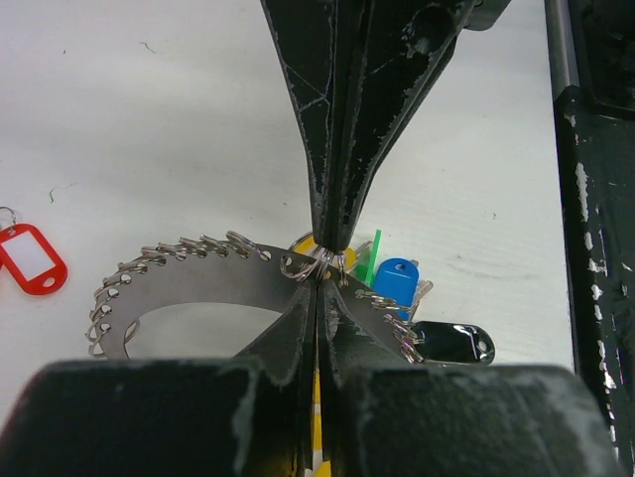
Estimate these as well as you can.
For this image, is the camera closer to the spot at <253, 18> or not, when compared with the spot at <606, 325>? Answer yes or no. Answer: No
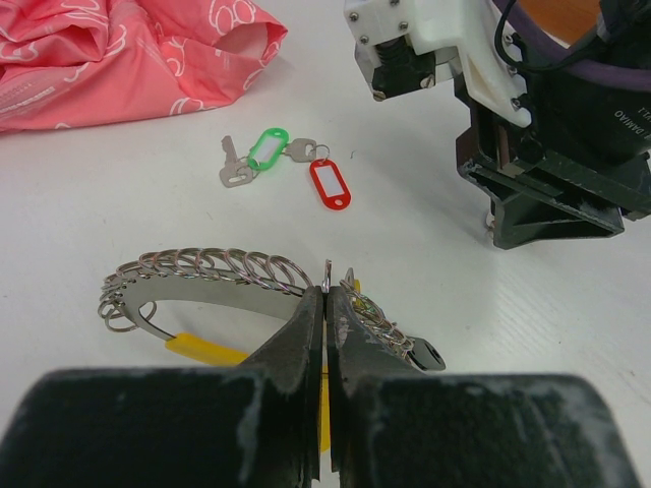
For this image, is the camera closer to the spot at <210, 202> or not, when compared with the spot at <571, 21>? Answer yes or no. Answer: Yes
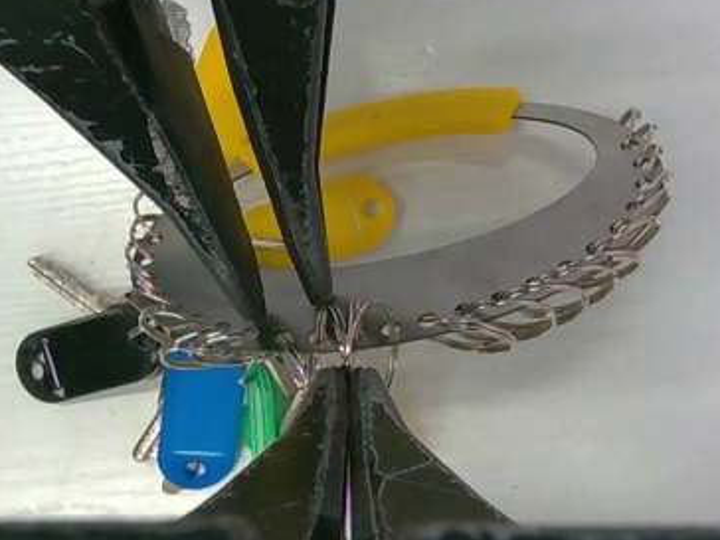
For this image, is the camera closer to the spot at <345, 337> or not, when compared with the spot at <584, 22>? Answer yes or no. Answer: Yes
